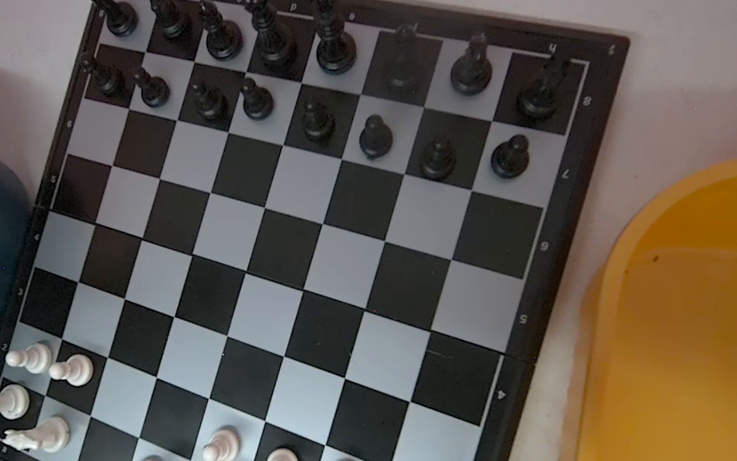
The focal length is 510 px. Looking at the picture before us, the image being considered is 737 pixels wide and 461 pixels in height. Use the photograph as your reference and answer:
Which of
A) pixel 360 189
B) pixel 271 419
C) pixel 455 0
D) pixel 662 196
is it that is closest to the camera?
pixel 662 196

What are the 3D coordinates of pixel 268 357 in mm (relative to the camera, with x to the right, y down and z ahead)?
(-51, 60, 247)

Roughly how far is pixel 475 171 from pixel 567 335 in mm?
83

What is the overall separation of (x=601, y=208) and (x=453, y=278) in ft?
0.246

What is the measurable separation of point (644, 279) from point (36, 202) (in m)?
0.320

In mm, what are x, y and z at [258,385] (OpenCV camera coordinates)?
(-56, 73, 245)

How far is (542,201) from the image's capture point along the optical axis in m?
0.255

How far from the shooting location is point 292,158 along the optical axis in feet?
0.880

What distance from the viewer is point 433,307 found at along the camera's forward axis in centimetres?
24.8

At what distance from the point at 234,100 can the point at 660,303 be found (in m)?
0.222

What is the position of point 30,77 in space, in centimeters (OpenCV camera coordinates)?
(-21.9, -9.3, 31.1)

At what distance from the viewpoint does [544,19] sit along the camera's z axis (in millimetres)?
291

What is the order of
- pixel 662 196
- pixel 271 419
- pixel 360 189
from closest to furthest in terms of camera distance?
pixel 662 196 → pixel 271 419 → pixel 360 189

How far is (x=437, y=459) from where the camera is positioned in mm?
233

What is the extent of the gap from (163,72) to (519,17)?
0.188 meters

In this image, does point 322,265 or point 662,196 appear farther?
point 322,265

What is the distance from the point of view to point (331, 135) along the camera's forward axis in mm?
269

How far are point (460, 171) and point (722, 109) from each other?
11.5 cm

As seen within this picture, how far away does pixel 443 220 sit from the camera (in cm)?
25.6

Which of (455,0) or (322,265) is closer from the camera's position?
(322,265)

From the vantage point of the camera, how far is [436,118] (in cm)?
26.7

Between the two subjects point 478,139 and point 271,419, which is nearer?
point 271,419

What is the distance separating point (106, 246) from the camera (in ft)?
0.873
